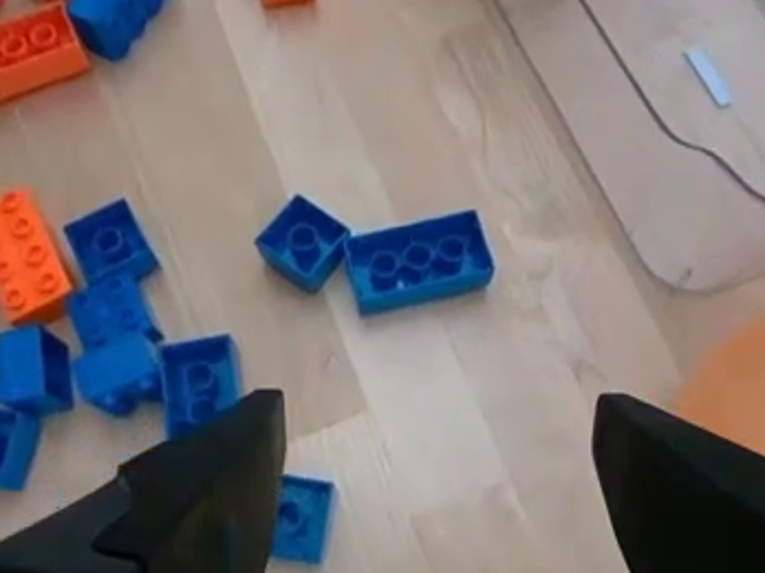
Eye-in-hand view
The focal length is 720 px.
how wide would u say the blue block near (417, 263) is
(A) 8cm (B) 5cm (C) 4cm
C

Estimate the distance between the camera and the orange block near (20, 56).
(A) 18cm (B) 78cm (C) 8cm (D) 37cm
D

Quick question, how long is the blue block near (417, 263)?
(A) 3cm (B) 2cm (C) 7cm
C

